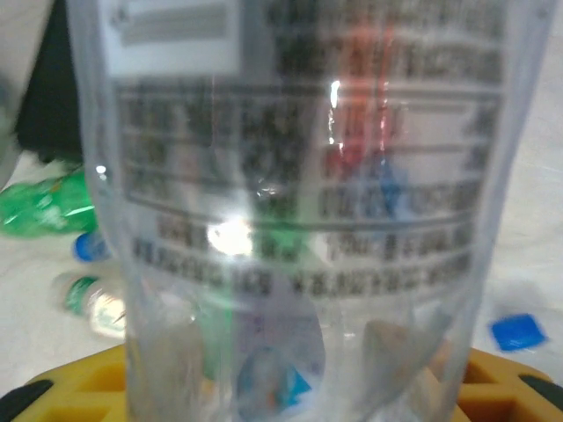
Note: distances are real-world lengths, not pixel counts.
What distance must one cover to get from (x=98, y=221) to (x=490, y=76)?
0.379 meters

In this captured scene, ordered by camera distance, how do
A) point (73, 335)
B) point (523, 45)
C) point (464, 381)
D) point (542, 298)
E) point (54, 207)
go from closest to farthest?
point (464, 381), point (542, 298), point (523, 45), point (54, 207), point (73, 335)

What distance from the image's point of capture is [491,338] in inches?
10.49

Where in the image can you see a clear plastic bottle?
(290,176)

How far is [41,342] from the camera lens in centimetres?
38.0

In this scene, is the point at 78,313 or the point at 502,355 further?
the point at 78,313

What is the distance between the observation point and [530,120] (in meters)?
0.279

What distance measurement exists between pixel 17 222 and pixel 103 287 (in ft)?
0.429

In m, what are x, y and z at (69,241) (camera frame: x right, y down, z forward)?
(-0.236, 0.033, 0.389)

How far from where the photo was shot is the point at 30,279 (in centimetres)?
39.7

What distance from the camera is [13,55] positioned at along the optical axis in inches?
17.90

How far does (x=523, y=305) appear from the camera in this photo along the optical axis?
26.4 centimetres

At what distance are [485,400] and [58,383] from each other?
2.92 inches

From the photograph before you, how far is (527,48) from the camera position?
28.9 cm

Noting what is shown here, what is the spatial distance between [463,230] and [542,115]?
0.378 feet

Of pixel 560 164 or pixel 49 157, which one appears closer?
pixel 560 164

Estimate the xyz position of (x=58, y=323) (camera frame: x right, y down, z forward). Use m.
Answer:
(-0.242, 0.123, 0.378)

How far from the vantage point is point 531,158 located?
0.276 meters
